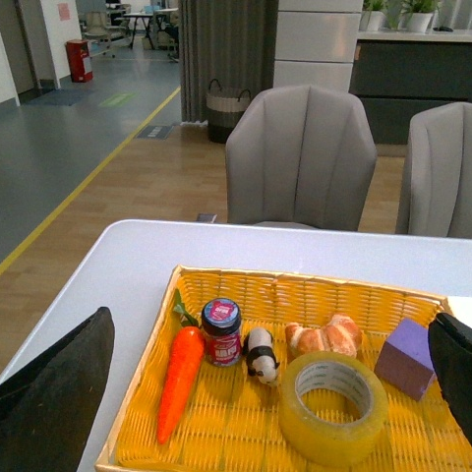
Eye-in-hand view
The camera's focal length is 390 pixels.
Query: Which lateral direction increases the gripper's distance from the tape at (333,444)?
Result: Left
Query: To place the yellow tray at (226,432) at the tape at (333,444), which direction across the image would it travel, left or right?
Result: Right
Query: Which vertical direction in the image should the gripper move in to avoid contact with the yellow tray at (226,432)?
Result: Up
